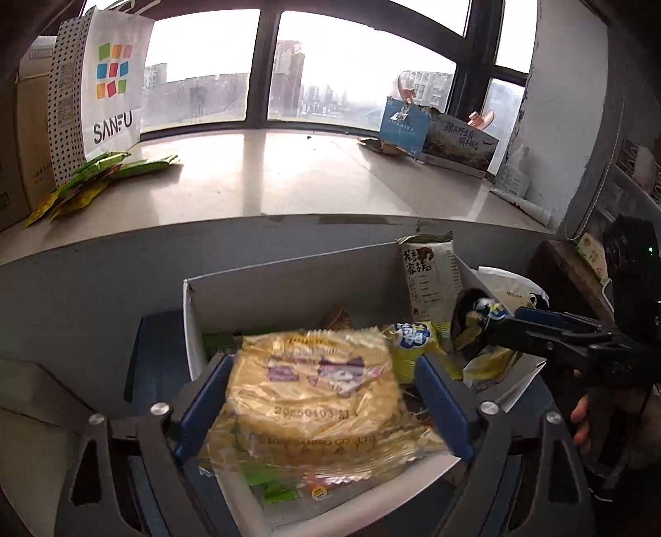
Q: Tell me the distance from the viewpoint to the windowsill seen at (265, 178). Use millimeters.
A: 331 millimeters
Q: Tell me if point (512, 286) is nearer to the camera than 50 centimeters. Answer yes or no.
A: Yes
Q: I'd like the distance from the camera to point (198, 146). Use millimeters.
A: 445 millimeters
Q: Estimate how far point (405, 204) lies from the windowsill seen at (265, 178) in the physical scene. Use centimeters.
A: 20.5 centimeters
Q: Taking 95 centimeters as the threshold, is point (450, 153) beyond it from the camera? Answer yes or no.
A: No
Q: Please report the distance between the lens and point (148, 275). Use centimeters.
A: 24.7 centimeters
